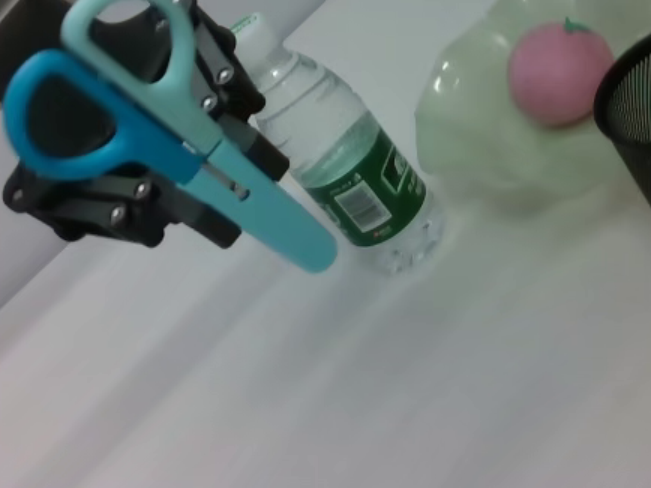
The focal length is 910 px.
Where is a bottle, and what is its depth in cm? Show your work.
Position in the image: (347, 162)
Endpoints: (240, 23), (419, 260)
Size in pixels = √((419 - 240)² + (260 - 23)²) = 297 px
Real size ≈ 18.0 cm
Distance = focal length · real size / size in pixels = 910 · 18.0 / 297 = 55.2 cm
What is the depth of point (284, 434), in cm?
50.8
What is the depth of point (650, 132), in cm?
41.7
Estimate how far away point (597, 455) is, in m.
0.387
